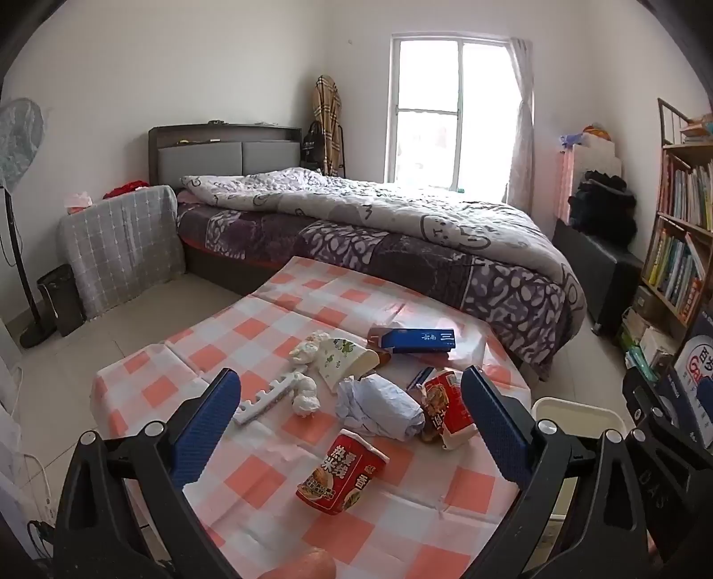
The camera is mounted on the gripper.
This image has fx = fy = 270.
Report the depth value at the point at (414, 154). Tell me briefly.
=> The point at (414, 154) lies at roughly 250.4 centimetres from the camera.
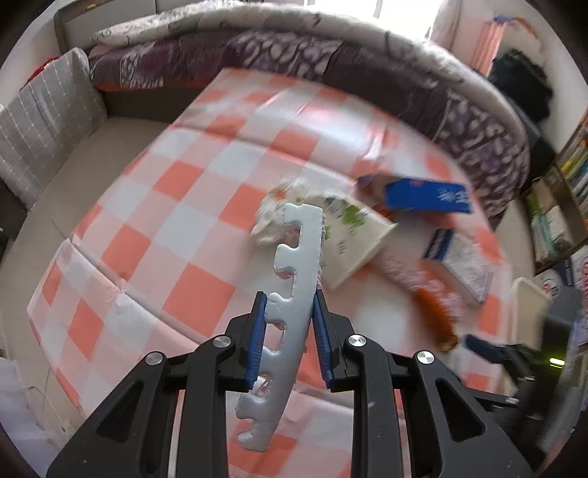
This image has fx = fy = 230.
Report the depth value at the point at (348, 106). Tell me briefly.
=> The point at (348, 106) lies at roughly 36.2 centimetres from the camera.
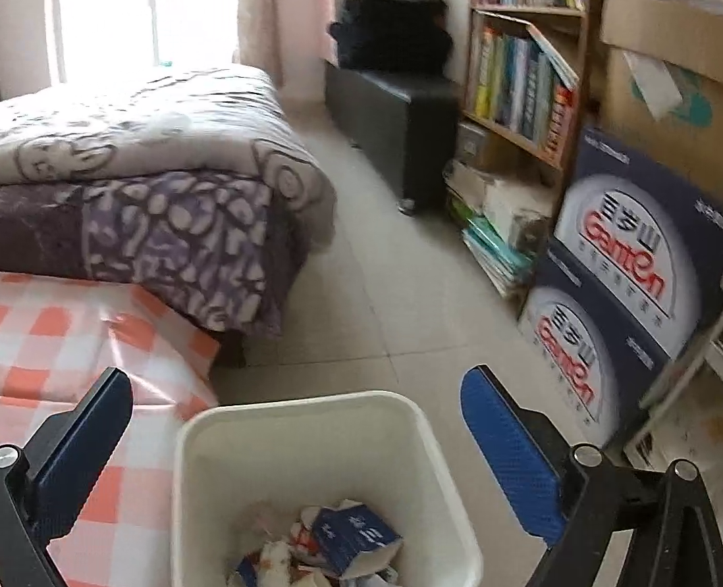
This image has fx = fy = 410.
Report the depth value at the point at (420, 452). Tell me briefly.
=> The point at (420, 452) lies at roughly 35.5 centimetres from the camera.
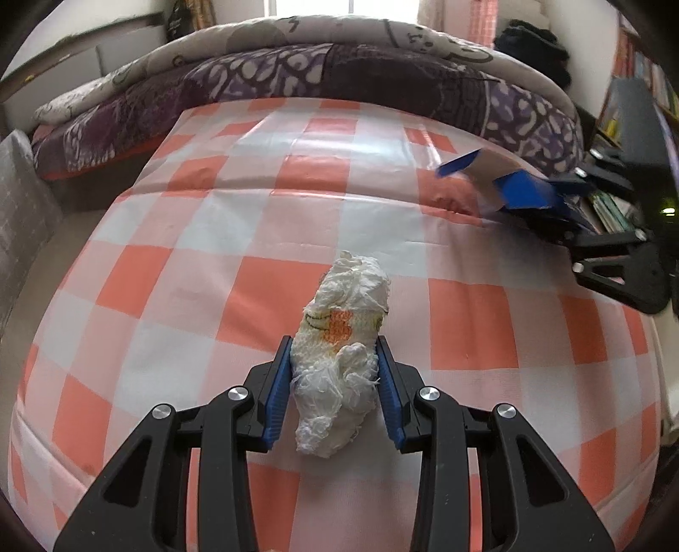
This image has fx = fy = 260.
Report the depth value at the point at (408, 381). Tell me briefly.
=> The point at (408, 381) lies at roughly 8.3 centimetres from the camera.
